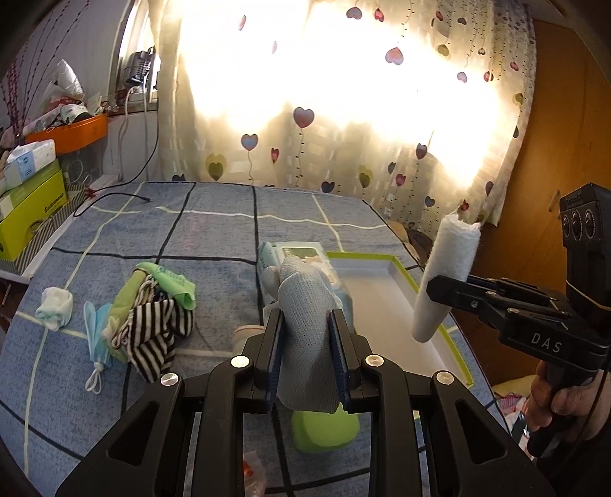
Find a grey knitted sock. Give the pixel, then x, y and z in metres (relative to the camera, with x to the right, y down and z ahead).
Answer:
(305,329), at (0.001, 0.033, 0.103)

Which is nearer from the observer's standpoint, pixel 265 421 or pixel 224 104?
pixel 265 421

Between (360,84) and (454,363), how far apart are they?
2.428ft

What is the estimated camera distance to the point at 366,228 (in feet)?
1.836

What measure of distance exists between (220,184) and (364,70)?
55.5 cm

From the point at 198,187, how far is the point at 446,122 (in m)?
0.889

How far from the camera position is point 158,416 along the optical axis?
0.046 m

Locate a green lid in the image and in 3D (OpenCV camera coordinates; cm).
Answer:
(324, 432), at (1.7, 14.0, 14.9)

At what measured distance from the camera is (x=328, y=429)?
151 mm

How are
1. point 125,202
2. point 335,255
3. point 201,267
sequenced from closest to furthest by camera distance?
point 201,267 < point 335,255 < point 125,202

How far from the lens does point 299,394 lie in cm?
10.1

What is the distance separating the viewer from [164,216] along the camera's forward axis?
41.6 centimetres

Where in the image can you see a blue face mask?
[95,340]

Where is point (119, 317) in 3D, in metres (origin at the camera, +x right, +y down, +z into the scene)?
(-0.194, 0.064, 0.184)

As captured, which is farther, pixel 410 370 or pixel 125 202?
pixel 125 202

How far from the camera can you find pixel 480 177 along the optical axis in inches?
28.28

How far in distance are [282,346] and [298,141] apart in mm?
674

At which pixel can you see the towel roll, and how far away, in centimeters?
[453,250], 13.2 centimeters

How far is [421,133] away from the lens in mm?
703

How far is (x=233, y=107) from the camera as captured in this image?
1.665 ft

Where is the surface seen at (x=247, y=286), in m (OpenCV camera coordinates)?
(-0.081, 0.043, 0.327)
